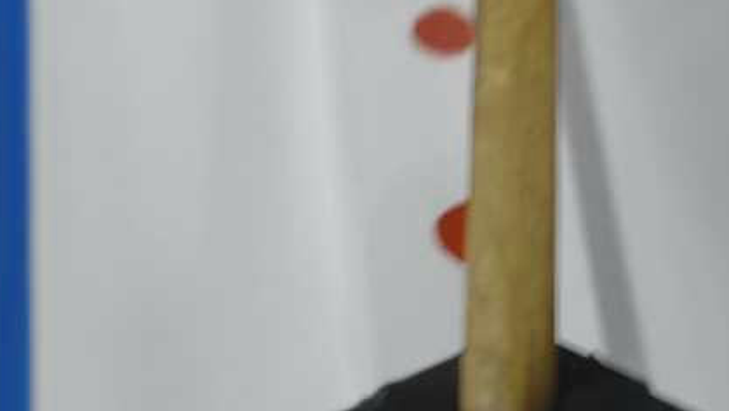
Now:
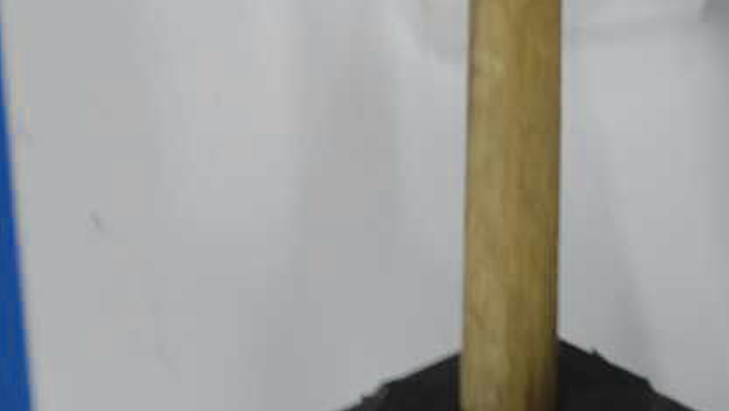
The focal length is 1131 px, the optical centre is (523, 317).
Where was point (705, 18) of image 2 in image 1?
hidden
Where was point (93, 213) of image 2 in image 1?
out of view
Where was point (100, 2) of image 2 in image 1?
[143, 376]
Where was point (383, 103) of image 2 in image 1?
out of view
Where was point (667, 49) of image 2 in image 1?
out of view
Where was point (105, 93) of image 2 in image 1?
out of view
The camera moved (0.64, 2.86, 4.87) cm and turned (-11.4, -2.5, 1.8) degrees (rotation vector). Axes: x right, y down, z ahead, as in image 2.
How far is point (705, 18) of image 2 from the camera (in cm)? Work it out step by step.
Match in image 1: hidden, so can't triangulate
Depth ≈ 24.9 cm
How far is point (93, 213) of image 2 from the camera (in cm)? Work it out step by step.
Match in image 1: out of view, so can't triangulate
Depth ≈ 24.2 cm
